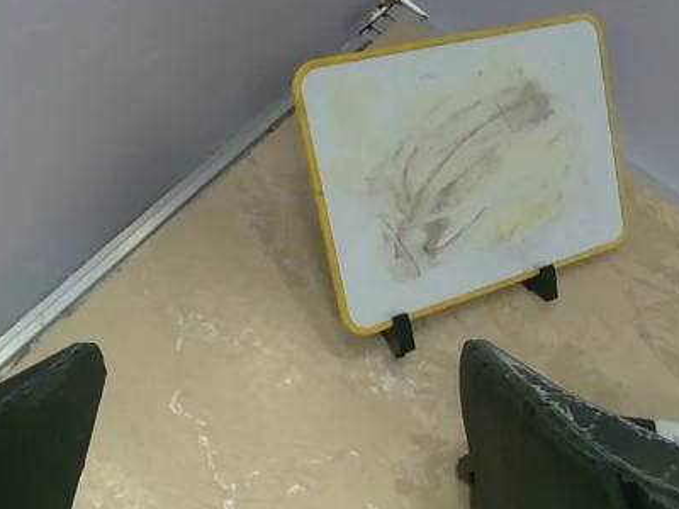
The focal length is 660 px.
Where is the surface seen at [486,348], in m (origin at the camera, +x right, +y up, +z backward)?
(0.030, -0.019, -0.136)

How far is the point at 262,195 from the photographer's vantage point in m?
0.588

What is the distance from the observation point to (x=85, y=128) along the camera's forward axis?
43.8cm

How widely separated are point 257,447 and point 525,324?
25.5 cm

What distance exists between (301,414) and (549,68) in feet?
1.161

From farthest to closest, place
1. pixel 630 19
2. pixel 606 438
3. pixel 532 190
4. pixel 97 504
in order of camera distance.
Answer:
pixel 630 19 → pixel 532 190 → pixel 97 504 → pixel 606 438

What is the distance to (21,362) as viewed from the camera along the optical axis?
1.600 feet

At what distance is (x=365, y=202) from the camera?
50.6 centimetres

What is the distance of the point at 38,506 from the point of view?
0.359 feet

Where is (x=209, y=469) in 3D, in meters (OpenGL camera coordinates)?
(-0.094, -0.155, -0.474)

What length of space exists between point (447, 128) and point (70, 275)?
1.091ft

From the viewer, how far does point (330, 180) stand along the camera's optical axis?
0.493 m

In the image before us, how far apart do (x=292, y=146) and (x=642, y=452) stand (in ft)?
1.823

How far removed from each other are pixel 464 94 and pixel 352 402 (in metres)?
0.261

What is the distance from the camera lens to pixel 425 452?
51.2 centimetres

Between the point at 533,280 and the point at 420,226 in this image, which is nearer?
the point at 420,226

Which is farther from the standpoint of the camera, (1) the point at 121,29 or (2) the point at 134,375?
(2) the point at 134,375

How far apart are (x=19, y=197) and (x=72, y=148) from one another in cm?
4.8

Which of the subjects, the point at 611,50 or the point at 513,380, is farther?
the point at 611,50

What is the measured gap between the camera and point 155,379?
0.495m

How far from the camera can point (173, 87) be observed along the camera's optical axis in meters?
0.497

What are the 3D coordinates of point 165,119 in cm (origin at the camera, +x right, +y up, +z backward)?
(-13.9, 10.7, -51.9)

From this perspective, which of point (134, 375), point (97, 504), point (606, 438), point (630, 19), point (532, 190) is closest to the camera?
point (606, 438)
